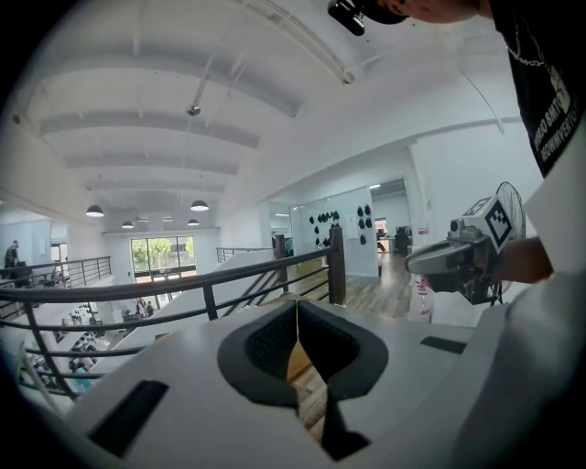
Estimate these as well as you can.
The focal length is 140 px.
> what is distance of pixel (210, 225) to the camera
6.12 m
> Tell me if pixel (287, 237) is nearer to the camera than 10 m.
Yes
> between pixel (275, 122) and pixel (333, 134) which is further from camera
Pixel (275, 122)
> which is nearer, pixel (395, 141) or pixel (313, 266)
Pixel (395, 141)
> i need the depth for pixel (281, 237)
2.92 m
> how far apart pixel (275, 122) and pixel (333, 134)
1.65 m
